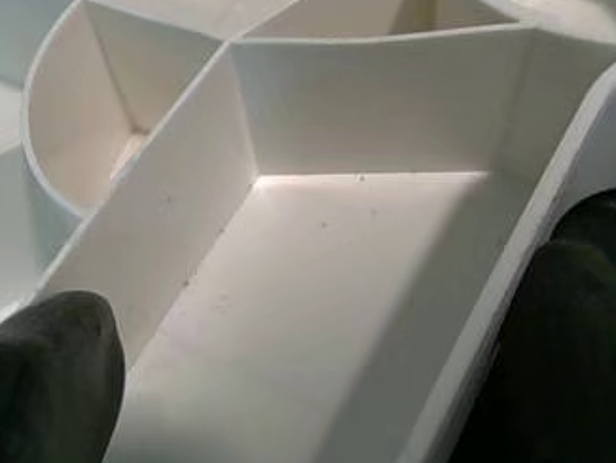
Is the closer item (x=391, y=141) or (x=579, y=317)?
(x=579, y=317)

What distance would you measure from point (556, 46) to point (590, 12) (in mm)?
41

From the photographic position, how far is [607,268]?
8.9 centimetres

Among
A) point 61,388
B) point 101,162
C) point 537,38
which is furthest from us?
point 101,162

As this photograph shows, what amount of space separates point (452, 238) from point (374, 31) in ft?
0.148

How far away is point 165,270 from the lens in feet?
0.417

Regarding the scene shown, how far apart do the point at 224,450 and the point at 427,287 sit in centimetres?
4.1

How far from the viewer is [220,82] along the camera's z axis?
0.438 ft

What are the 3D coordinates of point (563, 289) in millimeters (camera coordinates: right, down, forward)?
(28, 6, 89)

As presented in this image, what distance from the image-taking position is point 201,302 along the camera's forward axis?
130 millimetres

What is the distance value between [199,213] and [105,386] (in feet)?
0.152

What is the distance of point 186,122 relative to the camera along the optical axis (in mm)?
130

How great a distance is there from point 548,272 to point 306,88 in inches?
2.30

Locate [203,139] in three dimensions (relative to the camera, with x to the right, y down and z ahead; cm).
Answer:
(-1.8, -1.6, 13.3)

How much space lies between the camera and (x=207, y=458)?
0.381ft

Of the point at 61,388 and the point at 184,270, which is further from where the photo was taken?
the point at 184,270

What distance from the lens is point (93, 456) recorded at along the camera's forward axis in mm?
89

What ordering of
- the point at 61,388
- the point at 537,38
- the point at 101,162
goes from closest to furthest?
the point at 61,388, the point at 537,38, the point at 101,162

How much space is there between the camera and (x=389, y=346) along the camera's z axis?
4.78 inches

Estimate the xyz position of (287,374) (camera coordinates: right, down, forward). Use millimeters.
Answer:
(-3, 22, 121)

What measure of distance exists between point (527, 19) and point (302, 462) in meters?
0.073

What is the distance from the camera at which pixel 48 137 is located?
0.450 ft
